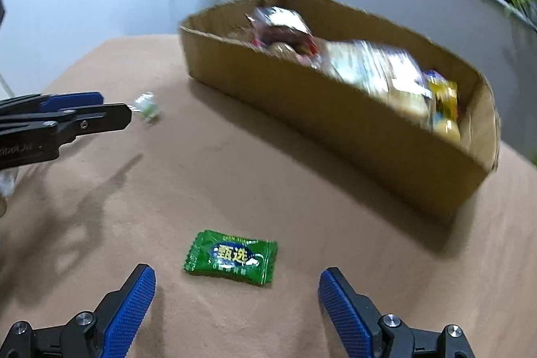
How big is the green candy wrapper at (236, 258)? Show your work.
Real span ≈ 4.7 cm
Edge pixels: (189, 250), (274, 265)
Span in the image = √((274 − 189)² + (265 − 250)²) = 86 px
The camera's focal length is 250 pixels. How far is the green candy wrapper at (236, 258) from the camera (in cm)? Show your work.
Distance = focal length × real span / span in the image = 250 × 4.7 / 86 = 13.7 cm
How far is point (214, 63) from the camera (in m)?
0.175
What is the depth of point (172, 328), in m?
0.116
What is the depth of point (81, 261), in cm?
13.9
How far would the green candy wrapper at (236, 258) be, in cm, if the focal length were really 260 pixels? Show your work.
Distance = focal length × real span / span in the image = 260 × 4.7 / 86 = 14.2 cm
